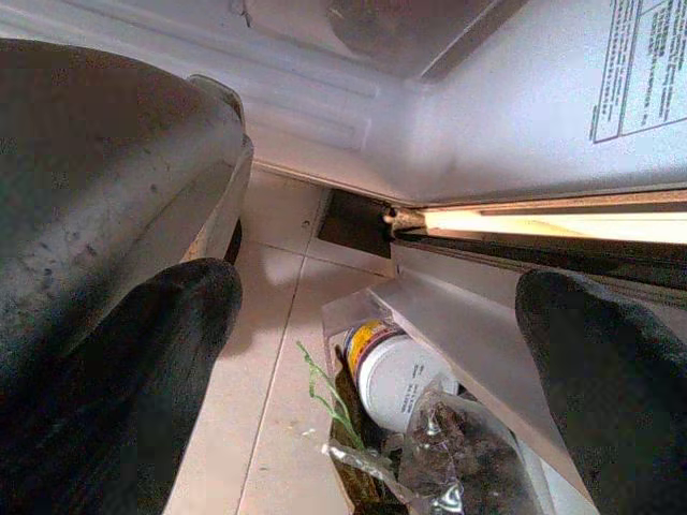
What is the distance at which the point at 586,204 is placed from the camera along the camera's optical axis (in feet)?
0.62

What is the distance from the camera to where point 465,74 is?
14.84 inches

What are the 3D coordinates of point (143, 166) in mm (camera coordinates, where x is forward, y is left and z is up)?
(88, 40, 17)

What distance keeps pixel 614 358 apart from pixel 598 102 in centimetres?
16.1

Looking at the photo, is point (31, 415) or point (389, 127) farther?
point (389, 127)

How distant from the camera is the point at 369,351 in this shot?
0.36 meters

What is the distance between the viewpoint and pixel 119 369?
0.06 m

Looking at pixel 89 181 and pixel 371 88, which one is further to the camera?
pixel 371 88

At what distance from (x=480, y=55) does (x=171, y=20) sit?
0.28m

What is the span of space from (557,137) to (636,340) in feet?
0.58

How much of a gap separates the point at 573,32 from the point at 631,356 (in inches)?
8.00

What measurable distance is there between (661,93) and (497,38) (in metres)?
0.18

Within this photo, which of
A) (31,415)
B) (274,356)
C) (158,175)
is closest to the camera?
(31,415)

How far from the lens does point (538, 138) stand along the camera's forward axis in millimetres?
233

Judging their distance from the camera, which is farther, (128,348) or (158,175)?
(158,175)

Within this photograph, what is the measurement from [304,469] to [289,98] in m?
0.59

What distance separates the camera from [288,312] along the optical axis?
0.71 metres

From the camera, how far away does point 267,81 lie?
0.43m

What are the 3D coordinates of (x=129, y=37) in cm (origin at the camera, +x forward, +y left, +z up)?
(40.4, 20.0, 20.1)

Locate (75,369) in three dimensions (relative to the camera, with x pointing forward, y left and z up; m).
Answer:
(0.061, 0.038, -0.016)

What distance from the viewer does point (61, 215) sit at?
0.224 feet

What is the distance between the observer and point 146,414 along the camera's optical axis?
0.06 metres

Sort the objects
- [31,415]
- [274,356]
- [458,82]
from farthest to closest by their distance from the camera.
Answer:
[274,356] → [458,82] → [31,415]
